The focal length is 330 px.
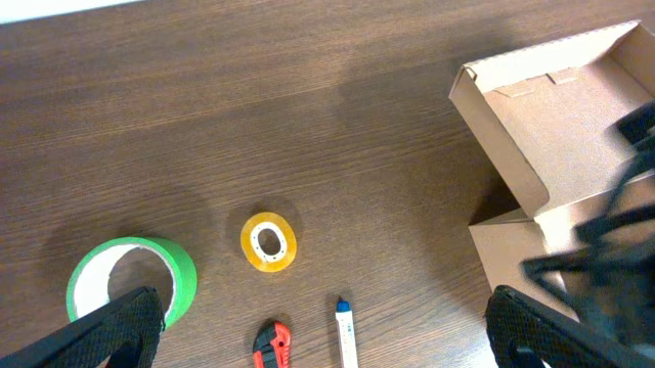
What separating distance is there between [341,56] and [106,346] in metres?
0.366

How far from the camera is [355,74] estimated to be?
15.02 inches

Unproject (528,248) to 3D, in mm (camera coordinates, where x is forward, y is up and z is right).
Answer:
(285, -55, 173)

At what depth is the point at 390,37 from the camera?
0.394 m

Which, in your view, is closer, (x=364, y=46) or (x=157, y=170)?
(x=157, y=170)

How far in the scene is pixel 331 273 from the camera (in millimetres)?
341

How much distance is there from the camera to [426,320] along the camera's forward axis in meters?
0.344

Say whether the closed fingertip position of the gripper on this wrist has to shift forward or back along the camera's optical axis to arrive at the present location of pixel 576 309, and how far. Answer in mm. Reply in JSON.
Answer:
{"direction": "forward", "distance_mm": 103}

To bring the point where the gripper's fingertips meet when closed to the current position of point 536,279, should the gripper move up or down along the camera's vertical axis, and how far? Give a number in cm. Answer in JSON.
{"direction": "down", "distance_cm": 3.1}

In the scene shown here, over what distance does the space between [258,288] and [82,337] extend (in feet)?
0.904

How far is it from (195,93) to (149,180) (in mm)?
104

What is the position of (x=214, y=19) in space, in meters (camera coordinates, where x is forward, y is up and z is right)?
(0.373, 0.187, -0.129)

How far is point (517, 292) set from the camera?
3.32 inches

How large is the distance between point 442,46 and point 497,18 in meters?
0.089

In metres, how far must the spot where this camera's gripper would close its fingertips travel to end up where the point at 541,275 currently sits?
0.194

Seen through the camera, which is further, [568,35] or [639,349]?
[568,35]

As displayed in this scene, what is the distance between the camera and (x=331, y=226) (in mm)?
349

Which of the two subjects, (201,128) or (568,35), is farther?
(568,35)

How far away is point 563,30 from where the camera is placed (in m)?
0.426

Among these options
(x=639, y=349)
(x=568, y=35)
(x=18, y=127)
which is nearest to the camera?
(x=639, y=349)

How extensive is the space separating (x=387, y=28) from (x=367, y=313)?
12.82 inches

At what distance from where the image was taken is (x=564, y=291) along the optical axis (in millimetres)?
208

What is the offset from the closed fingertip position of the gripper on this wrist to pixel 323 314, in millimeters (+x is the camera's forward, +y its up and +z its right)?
(238, -97, -3)

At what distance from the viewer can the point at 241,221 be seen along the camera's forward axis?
0.339 metres

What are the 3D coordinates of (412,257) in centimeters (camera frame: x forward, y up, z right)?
(35.3, -7.7, 9.0)

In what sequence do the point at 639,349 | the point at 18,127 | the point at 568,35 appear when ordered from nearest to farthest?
the point at 639,349 < the point at 18,127 < the point at 568,35

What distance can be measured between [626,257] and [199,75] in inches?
15.02
